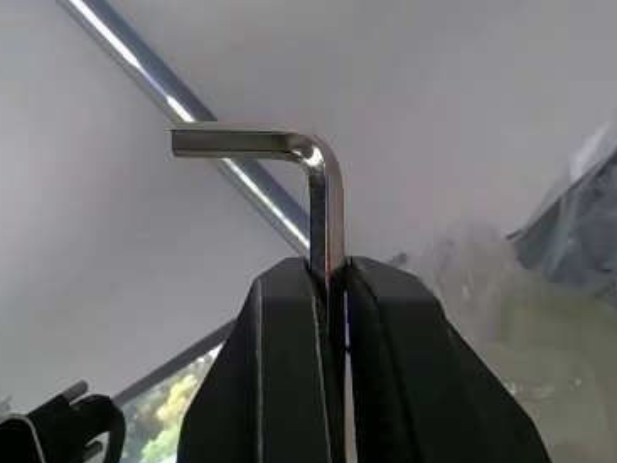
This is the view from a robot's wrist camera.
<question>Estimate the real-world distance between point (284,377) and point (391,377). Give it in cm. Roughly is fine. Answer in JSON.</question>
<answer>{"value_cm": 1}</answer>
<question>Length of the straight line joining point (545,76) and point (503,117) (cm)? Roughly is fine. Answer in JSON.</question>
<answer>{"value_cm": 7}</answer>
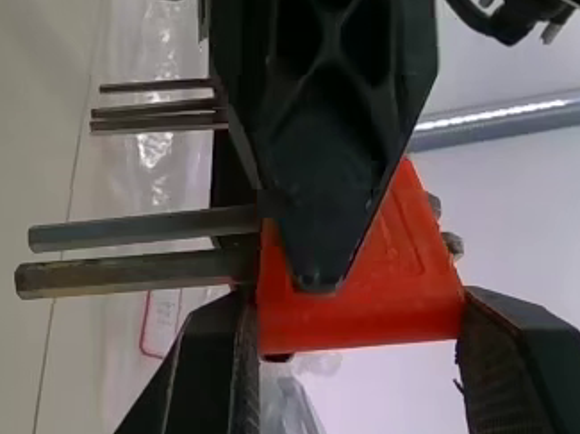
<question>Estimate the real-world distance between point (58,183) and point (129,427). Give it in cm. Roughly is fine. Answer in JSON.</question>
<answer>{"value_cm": 34}</answer>
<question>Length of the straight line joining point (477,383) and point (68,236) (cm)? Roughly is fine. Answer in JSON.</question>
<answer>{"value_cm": 7}</answer>
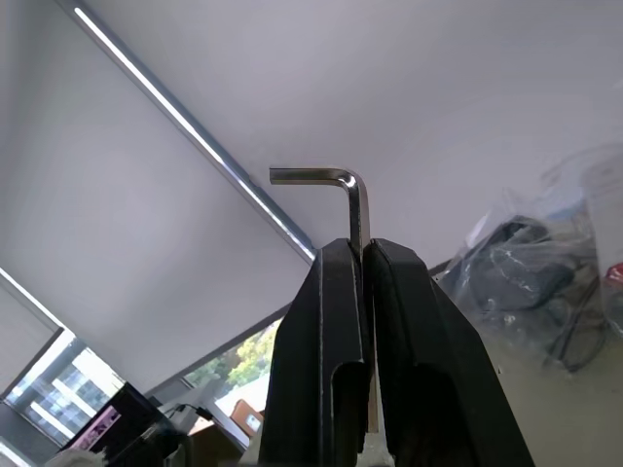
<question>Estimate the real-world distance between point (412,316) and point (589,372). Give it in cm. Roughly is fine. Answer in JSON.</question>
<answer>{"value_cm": 35}</answer>
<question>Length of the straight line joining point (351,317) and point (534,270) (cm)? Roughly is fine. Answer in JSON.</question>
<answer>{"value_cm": 42}</answer>
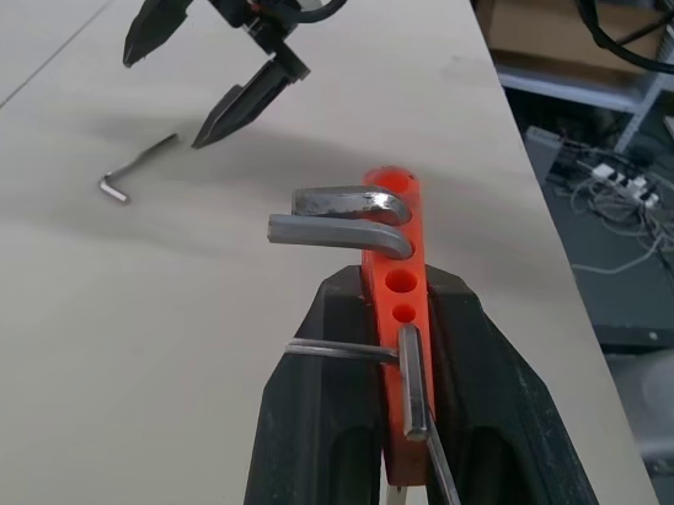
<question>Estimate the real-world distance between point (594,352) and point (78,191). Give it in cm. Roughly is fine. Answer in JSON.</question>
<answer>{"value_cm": 30}</answer>
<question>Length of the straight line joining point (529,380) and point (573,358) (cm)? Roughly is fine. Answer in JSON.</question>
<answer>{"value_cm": 21}</answer>
